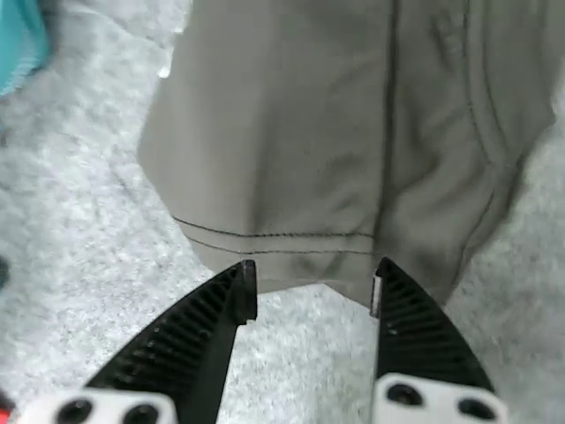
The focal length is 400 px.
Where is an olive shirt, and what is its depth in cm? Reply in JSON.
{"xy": [309, 132], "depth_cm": 14.7}
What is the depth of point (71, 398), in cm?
7.2
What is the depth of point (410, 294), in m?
0.11
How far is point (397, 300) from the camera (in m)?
0.11
